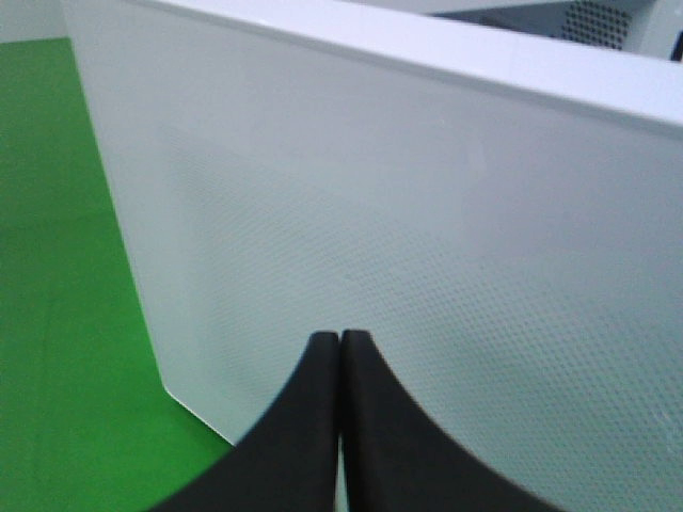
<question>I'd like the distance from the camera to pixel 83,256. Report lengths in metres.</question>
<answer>It's 0.442m away.</answer>
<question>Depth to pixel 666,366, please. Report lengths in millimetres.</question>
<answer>Close to 113mm.</answer>
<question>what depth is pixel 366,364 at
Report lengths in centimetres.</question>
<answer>Its depth is about 9.9cm.</answer>
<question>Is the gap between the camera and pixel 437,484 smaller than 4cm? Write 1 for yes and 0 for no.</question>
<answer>0</answer>
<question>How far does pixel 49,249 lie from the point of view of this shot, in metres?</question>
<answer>0.451m, roughly.</answer>
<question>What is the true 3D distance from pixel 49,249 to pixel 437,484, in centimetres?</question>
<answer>Roughly 46.6cm in a straight line.</answer>
